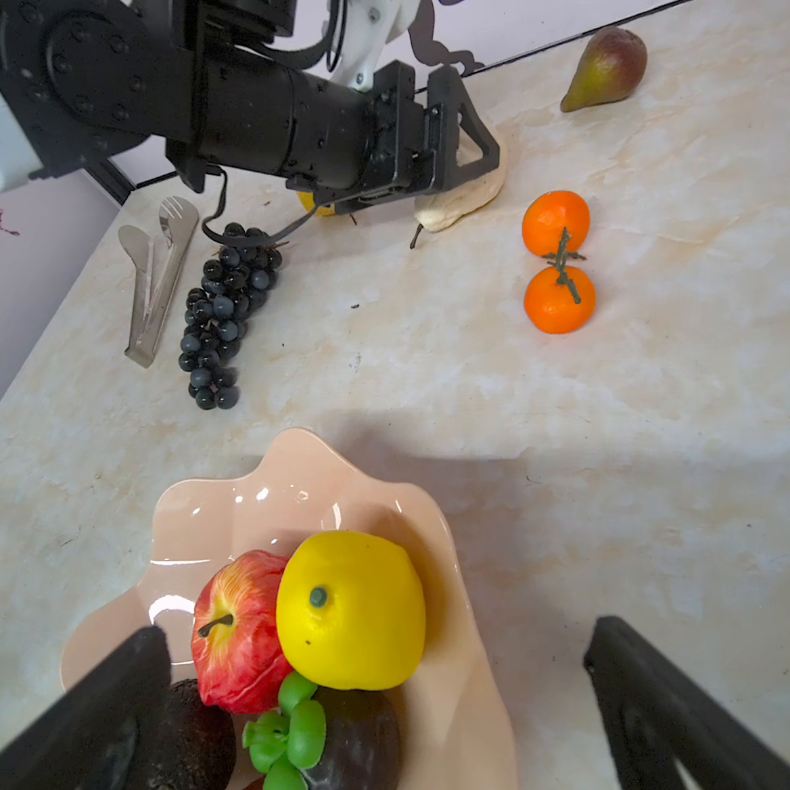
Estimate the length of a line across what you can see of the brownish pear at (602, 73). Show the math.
Physical size ≈ 4.9 cm
Opposite edges: (578, 63), (636, 88)
Size in pixels = √((636 - 578)² + (88 - 63)²) = 63 px
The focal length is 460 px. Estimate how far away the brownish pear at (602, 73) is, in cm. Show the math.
Depth = focal length × physical size / size in pixels = 460 × 4.9 / 63 = 35.8 cm
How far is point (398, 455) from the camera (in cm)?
31.1
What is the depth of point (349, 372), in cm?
36.7
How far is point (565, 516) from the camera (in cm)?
24.8
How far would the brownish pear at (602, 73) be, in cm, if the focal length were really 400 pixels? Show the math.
Depth = focal length × physical size / size in pixels = 400 × 4.9 / 63 = 31.1 cm
